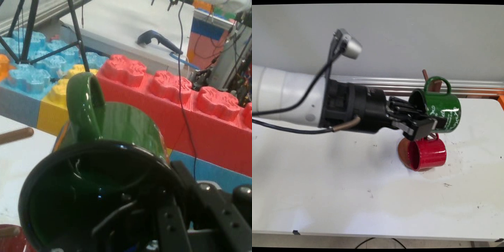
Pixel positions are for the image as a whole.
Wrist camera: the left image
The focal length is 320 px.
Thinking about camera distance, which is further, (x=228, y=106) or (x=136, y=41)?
(x=136, y=41)

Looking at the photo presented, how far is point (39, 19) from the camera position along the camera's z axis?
1.611 metres

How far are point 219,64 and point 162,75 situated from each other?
4.025 feet

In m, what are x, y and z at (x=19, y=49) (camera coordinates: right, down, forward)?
(-0.388, -0.279, 1.153)

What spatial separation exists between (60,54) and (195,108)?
1.937 ft

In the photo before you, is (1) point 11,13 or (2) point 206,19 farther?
(2) point 206,19

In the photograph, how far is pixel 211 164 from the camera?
101.0 centimetres

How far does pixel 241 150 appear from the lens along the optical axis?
968 millimetres

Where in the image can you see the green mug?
[120,157]

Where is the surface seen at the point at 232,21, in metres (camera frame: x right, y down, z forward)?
(0.928, -0.914, 2.837)

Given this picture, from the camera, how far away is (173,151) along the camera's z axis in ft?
3.316

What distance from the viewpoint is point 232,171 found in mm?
1014

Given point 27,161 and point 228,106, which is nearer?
point 27,161

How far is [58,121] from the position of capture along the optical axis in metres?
1.027

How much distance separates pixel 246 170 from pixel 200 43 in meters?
2.105

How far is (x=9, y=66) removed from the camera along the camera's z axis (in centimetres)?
106.9

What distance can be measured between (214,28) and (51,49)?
1970 mm

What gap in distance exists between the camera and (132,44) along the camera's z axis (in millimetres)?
1416
